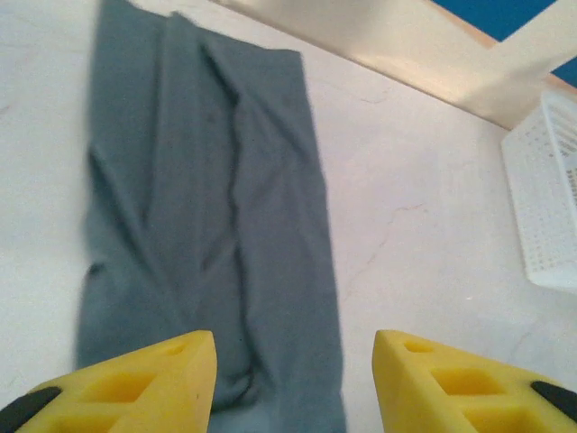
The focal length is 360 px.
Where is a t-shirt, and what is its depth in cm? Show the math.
Pixel: (207, 216)
Opposite edges: (86, 216), (327, 216)
Size in pixels = 327 - 86 = 241 px
True size ≈ 24.0 cm
Depth = focal length × true size / size in pixels = 360 × 24.0 / 241 = 35.9 cm
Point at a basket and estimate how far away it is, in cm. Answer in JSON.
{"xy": [550, 207], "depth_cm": 51.4}
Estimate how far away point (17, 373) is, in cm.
24.0
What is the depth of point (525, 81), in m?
0.583
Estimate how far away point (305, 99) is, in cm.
44.4
